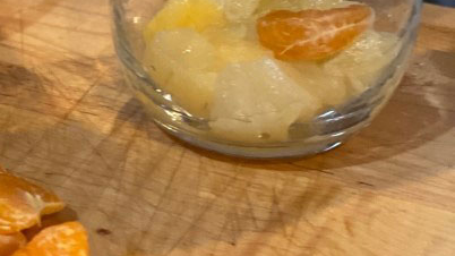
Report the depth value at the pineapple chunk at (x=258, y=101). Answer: 544 mm.
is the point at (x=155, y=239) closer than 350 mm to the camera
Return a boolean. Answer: False
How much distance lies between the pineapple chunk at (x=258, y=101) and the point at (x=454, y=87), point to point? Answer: 104 mm.
